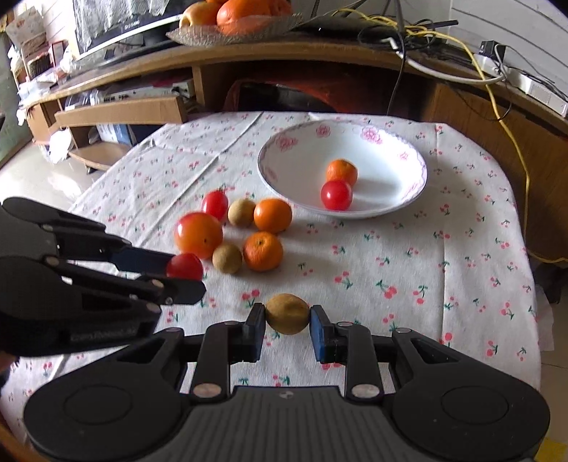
[request] If I'm looking through this camera, how far away is the small brown fruit near (287, 313) (cm)? Roughly is fine. Just the number.
[reply] 13
[request] From this vantage point, how far off is the spot at (504, 246) (cm)? Roughly is fine. Just the number.
[reply] 21
[request] Depth to the spot at (312, 190), please. (in cm) Roughly is fine. Just the number.
[reply] 27
[request] Depth estimate for the spot at (464, 84), please. (in cm) Roughly is fine. Just the number.
[reply] 27
[request] How far off is the spot at (68, 328) from whoever took this picture (cm)? Roughly is fine. Just the number.
[reply] 6
[request] The spot at (115, 312) further away than the spot at (479, 80)? Answer yes or no.
[reply] No
[request] Roughly how far is the small brown fruit near (287, 313) from the spot at (464, 84) in the actual scene (cm)? Roughly is fine. Just the number.
[reply] 37
